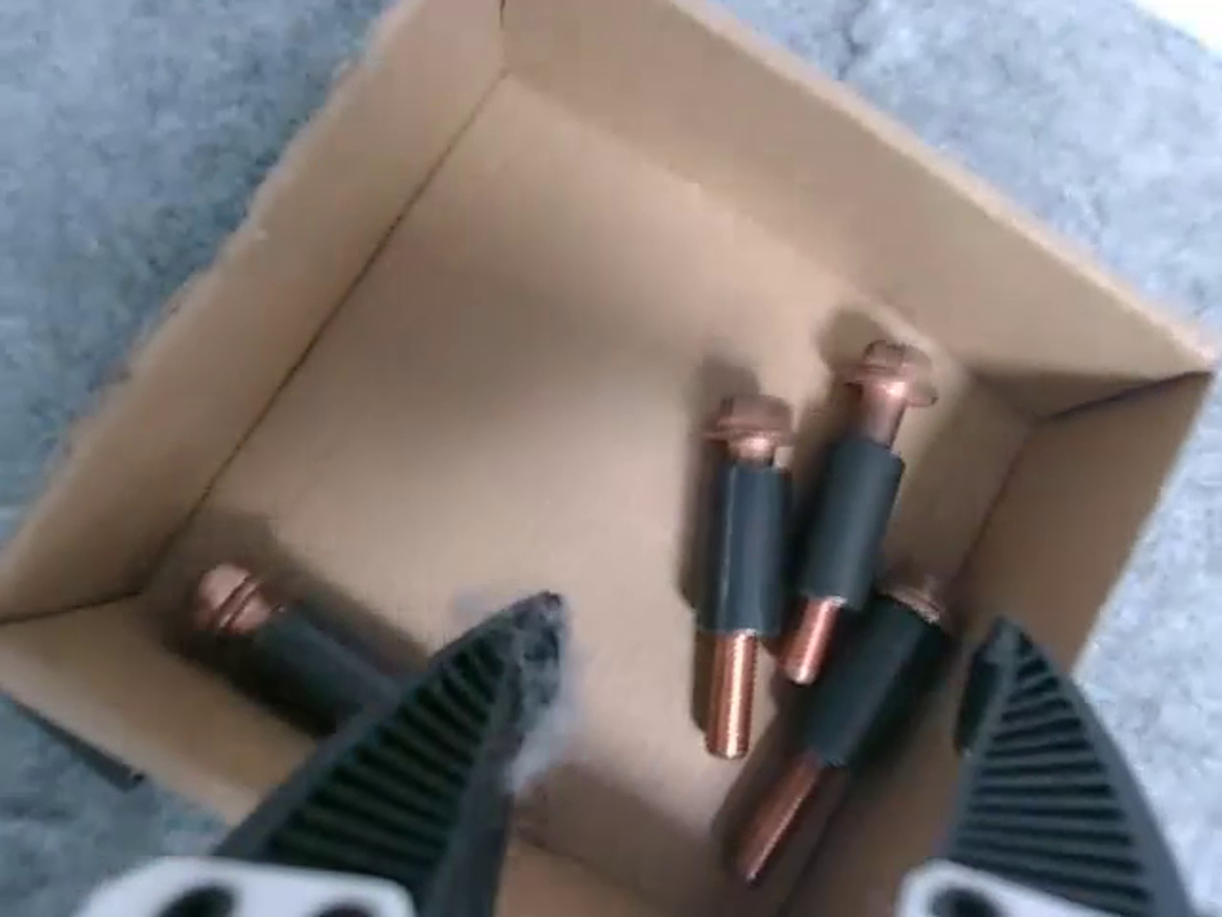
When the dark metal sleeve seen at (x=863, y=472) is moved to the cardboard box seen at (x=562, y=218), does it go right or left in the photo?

Left

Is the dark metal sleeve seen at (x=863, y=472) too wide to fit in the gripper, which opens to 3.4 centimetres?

Nope

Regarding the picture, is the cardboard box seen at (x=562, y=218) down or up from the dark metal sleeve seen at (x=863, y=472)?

Up

